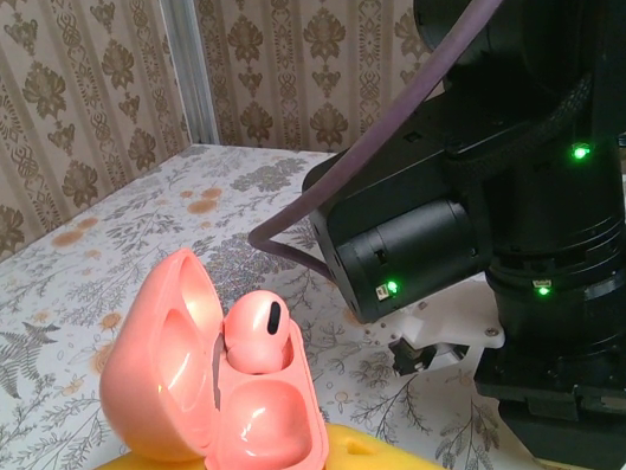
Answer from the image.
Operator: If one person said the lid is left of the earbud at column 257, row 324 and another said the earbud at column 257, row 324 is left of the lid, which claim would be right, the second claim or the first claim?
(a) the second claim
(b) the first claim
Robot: b
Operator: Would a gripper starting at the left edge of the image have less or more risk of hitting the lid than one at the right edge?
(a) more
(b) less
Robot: a
